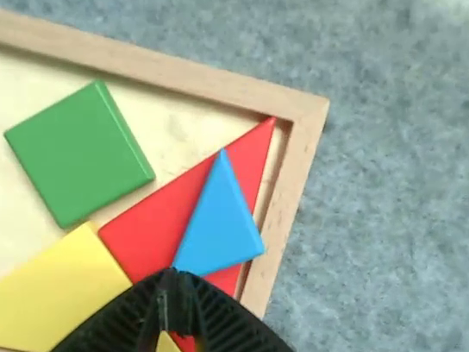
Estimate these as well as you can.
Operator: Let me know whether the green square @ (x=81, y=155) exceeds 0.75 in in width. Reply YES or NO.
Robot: YES
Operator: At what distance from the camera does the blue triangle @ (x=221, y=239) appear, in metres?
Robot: 0.118 m
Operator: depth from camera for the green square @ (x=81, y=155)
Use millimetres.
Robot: 122 mm
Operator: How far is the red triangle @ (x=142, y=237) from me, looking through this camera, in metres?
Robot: 0.127 m
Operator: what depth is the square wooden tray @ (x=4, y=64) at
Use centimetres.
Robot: 12.4 cm
